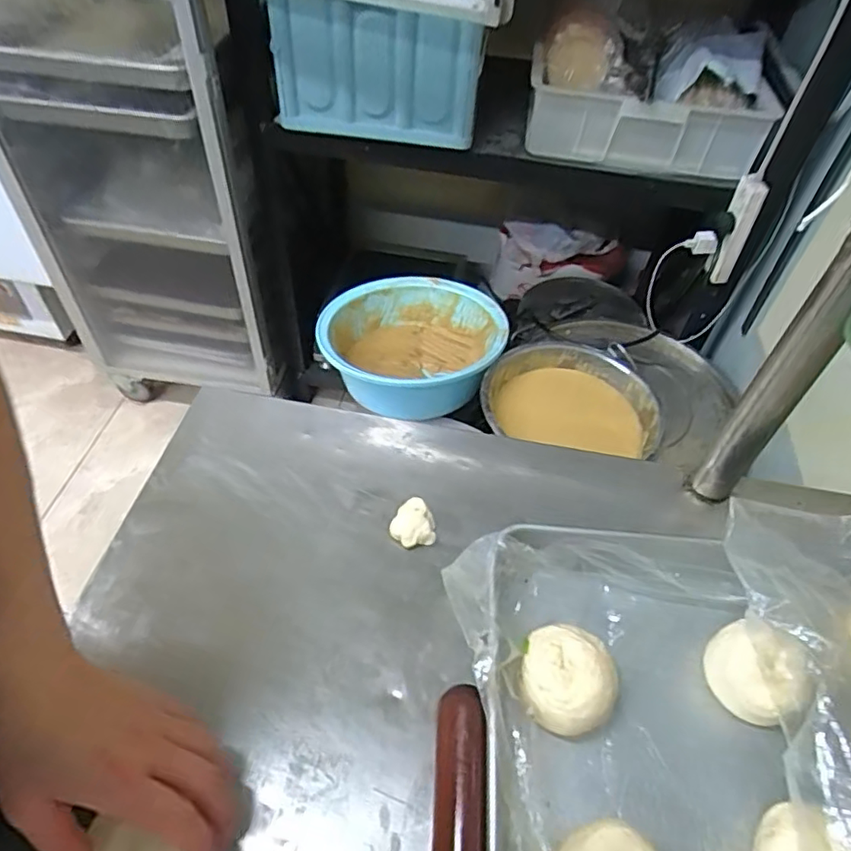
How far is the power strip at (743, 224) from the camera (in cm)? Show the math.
Edges: (757, 174), (711, 284)
Actual span ≈ 21.8 cm
Span in pixels = √((757 - 711)² + (284 - 174)²) = 119 px
Focal length ≈ 600 px
Distance = focal length · actual span / span in pixels = 600 · 21.8 / 119 = 109.9 cm
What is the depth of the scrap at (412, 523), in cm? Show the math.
Edges: (412, 497), (412, 548)
Actual span ≈ 4.5 cm
Span in pixels = 548 - 497 = 51 px
Distance = focal length · actual span / span in pixels = 600 · 4.5 / 51 = 52.9 cm
